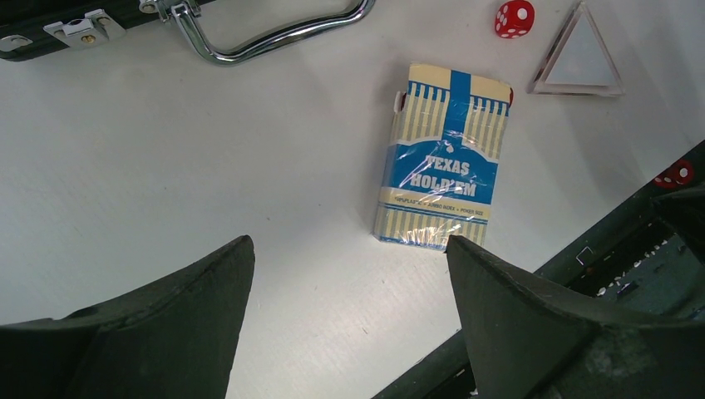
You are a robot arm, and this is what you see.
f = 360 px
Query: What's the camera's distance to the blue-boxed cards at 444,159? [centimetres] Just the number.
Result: 21.1
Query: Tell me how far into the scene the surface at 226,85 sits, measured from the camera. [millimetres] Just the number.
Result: 212
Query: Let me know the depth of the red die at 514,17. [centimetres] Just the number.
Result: 21.9
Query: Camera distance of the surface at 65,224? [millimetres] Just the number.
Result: 203
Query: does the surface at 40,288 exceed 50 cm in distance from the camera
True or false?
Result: false
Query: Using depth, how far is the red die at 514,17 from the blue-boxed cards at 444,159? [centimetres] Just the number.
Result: 10.0
